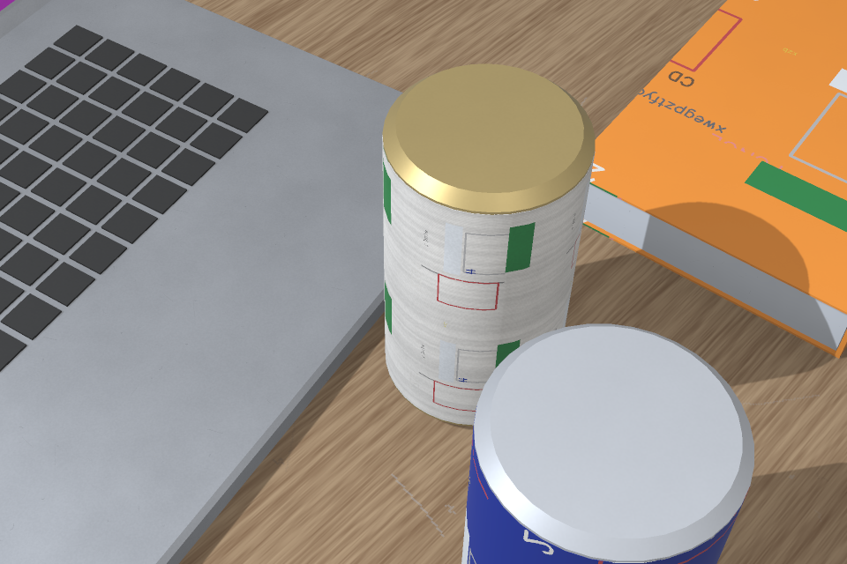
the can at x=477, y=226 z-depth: 36.3 cm
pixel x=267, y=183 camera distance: 51.2 cm
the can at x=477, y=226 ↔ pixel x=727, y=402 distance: 8.9 cm
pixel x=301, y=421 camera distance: 45.1 cm
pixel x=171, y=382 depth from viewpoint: 44.6 cm
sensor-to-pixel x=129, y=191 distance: 50.6 cm
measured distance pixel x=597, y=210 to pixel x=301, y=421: 15.4 cm
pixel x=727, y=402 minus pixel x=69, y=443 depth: -10.3 cm
